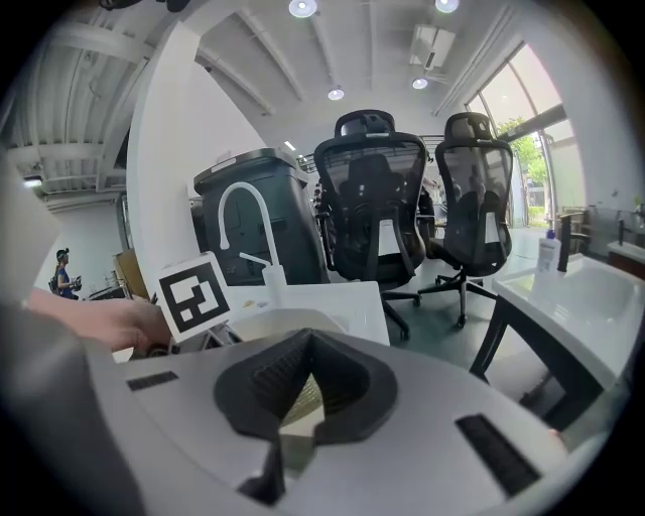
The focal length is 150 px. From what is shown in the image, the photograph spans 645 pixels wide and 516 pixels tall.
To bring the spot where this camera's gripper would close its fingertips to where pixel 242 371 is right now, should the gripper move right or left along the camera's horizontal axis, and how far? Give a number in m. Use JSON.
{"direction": "left", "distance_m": 0.026}

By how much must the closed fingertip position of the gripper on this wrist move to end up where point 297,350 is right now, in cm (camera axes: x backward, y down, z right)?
(2.2, 0.5, -0.4)

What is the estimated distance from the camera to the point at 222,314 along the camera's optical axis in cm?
12.1

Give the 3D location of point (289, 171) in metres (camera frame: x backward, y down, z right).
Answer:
(-0.621, -0.379, -0.115)

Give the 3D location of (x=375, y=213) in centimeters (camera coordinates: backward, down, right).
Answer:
(-62.5, -19.1, 26.1)

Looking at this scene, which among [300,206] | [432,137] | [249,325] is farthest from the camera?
[432,137]

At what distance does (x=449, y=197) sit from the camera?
2.002ft

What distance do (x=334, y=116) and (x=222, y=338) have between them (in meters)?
6.328

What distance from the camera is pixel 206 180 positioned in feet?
1.835

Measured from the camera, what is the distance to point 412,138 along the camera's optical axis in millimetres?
499

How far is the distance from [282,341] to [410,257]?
30.54 inches

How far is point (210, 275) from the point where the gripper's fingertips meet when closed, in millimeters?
99

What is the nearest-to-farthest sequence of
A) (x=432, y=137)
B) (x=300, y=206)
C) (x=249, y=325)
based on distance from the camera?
1. (x=249, y=325)
2. (x=300, y=206)
3. (x=432, y=137)

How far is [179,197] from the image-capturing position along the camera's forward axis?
52.2 centimetres

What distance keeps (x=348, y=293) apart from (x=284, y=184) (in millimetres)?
514

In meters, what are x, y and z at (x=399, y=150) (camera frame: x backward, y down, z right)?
(-0.538, -0.467, 0.369)

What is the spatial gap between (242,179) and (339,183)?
426mm

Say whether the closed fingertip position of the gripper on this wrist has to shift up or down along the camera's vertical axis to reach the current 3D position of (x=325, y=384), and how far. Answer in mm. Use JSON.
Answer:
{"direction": "down", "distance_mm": 34}

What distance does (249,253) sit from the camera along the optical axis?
652mm

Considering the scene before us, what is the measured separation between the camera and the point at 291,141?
4607mm

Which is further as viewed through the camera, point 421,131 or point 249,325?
point 421,131

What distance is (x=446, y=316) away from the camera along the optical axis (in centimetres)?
80.1

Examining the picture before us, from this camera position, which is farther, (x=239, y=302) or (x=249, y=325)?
(x=239, y=302)

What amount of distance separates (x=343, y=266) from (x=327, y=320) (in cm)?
46.4

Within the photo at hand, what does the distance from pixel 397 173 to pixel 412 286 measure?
1.037 m

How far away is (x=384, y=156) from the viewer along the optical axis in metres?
0.558

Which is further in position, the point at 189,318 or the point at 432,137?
the point at 432,137
